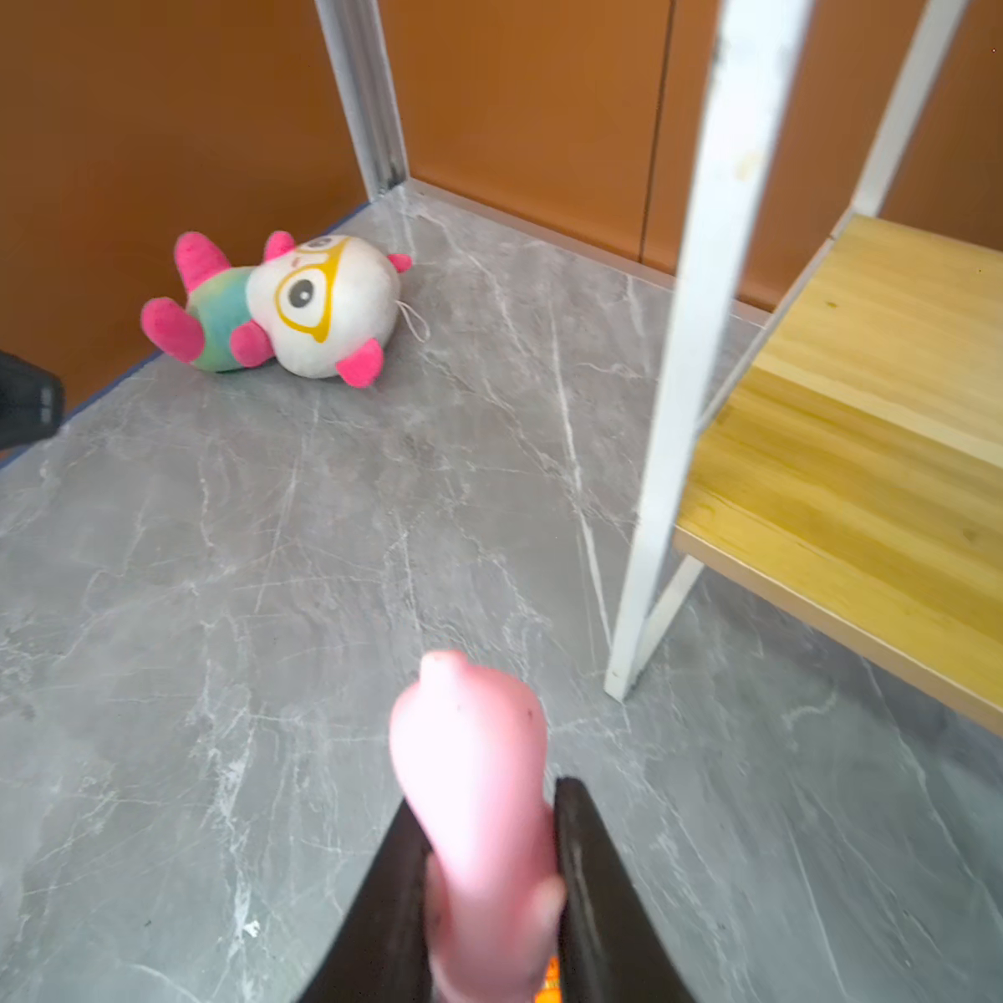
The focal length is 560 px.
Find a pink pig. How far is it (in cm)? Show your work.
Location: (467, 740)
Opposite edges: (425, 833), (552, 819)
Size in pixels = sqrt((552 - 425)**2 + (833 - 819)**2) = 128 px
Real size ~ 1.8 cm
Distance = focal length * real size / size in pixels = 560 * 1.8 / 128 = 7.9 cm
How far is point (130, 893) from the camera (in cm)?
28.2
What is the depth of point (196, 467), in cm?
43.3
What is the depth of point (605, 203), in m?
0.541
